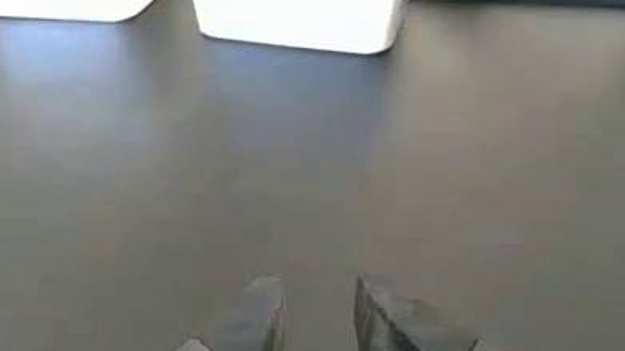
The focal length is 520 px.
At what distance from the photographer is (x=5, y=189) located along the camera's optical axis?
303 millimetres

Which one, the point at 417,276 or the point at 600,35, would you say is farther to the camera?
the point at 600,35

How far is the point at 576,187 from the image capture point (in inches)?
12.51

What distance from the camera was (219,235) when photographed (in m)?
0.273

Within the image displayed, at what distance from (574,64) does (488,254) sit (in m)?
0.270

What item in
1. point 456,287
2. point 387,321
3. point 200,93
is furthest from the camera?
point 200,93

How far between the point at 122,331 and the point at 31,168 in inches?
6.19

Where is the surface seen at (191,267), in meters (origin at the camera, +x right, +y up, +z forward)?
(-0.061, -0.046, 0.253)

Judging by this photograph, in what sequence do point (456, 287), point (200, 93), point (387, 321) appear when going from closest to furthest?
point (387, 321)
point (456, 287)
point (200, 93)

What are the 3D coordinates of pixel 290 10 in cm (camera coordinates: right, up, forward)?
(-2.1, 14.4, 46.1)

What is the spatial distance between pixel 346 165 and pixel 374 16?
17.8 centimetres

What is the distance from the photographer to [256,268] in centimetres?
25.4

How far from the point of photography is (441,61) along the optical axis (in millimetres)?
465

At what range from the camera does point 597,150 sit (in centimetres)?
35.2

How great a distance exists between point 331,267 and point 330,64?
24.6 centimetres

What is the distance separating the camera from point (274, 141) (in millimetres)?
354

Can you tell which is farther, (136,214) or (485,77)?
(485,77)

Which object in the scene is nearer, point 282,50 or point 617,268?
point 617,268

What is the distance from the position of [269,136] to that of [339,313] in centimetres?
16.1

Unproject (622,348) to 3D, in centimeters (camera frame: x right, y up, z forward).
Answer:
(13.0, -7.3, 22.2)

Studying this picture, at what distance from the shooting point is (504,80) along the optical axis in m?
0.434

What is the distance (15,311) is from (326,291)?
146 mm

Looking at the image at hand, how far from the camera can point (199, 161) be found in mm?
331
